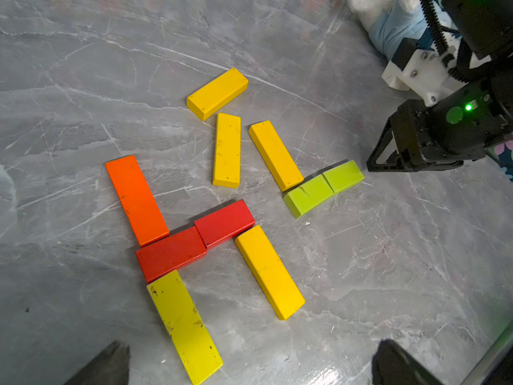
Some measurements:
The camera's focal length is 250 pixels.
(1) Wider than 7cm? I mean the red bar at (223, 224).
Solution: no
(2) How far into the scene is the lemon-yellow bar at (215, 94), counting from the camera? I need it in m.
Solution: roughly 0.331m
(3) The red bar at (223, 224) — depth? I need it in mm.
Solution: roughly 267mm
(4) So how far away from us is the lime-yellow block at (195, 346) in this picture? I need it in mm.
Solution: roughly 219mm
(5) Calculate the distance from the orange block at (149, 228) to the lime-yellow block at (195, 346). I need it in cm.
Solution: roughly 10.9cm
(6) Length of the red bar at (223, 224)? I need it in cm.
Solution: roughly 5.8cm
